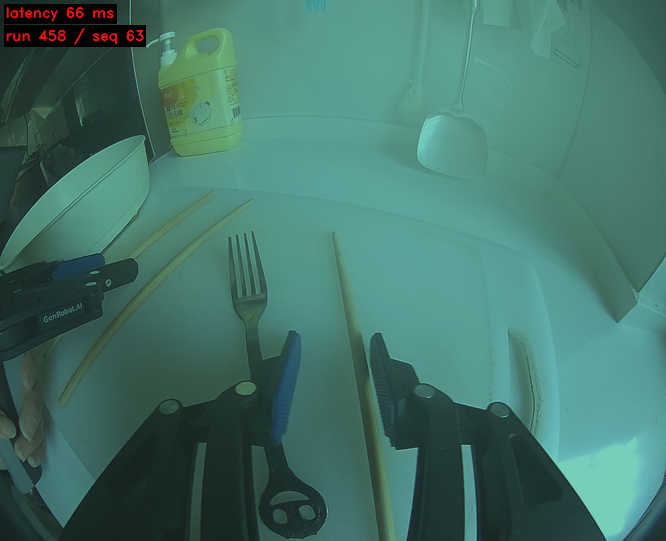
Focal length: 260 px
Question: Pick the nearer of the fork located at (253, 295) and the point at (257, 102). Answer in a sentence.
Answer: In the comparison between the fork located at (253, 295) and the point at (257, 102), the closer to the camera is the fork located at (253, 295).

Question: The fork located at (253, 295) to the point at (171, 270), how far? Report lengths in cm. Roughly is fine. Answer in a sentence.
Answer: The distance separating the fork located at (253, 295) and the point at (171, 270) is roughly 8 cm.

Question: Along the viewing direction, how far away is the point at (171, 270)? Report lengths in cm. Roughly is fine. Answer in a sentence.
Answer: Looking through the camera, the point at (171, 270) is about 17 cm away.

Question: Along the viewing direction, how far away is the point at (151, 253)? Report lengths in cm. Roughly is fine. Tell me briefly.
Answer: The point at (151, 253) sits 18 cm from the camera.

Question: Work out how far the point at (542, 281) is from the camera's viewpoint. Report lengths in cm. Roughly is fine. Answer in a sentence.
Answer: From where the picture was taken, the point at (542, 281) is about 18 cm away.

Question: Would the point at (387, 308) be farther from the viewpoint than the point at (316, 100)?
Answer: no

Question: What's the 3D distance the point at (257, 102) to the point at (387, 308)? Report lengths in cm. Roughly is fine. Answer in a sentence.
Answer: The estimated distance from the point at (387, 308) to the point at (257, 102) is 42 cm.

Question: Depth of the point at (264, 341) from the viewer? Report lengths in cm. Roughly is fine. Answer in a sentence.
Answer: The z-distance from the camera to the point at (264, 341) is 13 cm.

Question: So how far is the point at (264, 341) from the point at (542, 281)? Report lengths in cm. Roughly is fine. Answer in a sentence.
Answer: distance from the point at (264, 341) to the point at (542, 281) is roughly 24 cm

